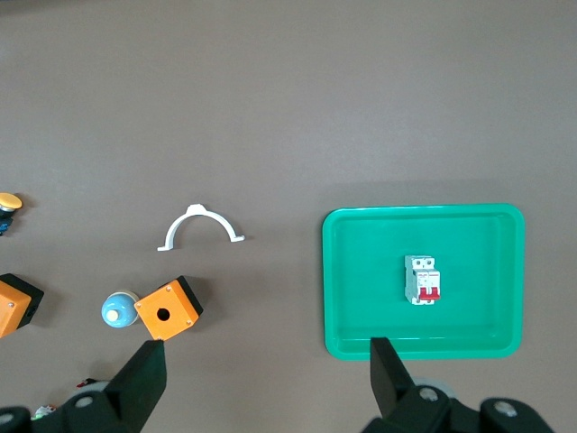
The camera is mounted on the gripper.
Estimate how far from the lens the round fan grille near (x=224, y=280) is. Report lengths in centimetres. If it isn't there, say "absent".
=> absent
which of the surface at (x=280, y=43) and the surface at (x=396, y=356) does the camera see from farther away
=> surface at (x=280, y=43)
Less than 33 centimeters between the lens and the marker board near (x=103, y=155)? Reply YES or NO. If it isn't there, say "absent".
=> absent
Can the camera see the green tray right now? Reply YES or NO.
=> YES.
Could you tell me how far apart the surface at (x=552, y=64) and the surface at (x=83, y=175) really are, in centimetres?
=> 81.8
